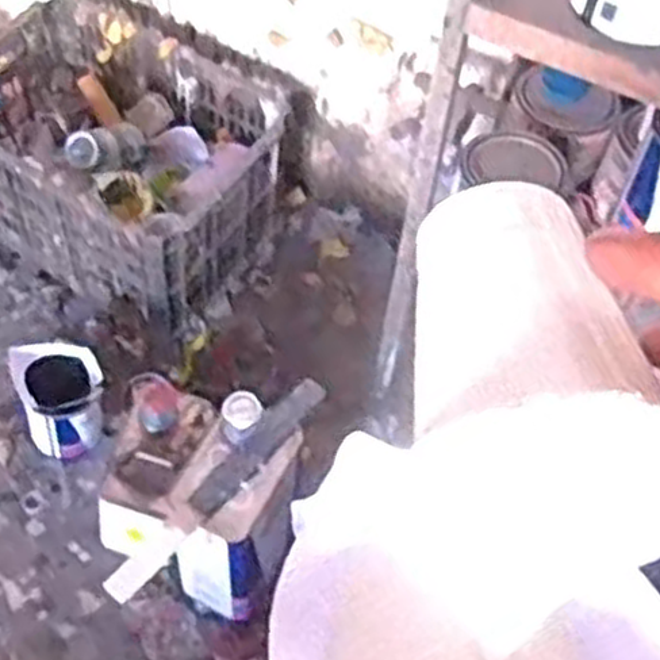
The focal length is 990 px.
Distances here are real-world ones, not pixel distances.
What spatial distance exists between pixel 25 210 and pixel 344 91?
543 mm

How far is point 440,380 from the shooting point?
0.288m

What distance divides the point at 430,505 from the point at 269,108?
1.286 meters

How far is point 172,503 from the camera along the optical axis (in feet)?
3.960

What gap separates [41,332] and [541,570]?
4.347 feet

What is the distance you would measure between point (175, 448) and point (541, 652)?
3.400 feet

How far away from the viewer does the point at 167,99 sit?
164.9 centimetres

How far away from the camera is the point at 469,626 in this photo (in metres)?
0.337

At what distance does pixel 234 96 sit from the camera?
157.7 cm

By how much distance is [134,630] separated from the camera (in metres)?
1.361

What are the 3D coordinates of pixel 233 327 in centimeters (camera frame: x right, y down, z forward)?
(-16.3, -0.4, 166.3)

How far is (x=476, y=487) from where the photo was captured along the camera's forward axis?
34.8 centimetres

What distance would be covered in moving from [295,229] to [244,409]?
2.031ft

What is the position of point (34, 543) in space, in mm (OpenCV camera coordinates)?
(-423, 304, 1412)

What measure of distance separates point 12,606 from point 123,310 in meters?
0.481

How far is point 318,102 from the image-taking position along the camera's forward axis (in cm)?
160.7

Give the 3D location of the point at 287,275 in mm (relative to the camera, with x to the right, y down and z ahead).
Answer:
(-75, -95, 1708)

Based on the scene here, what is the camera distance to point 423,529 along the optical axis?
0.343m
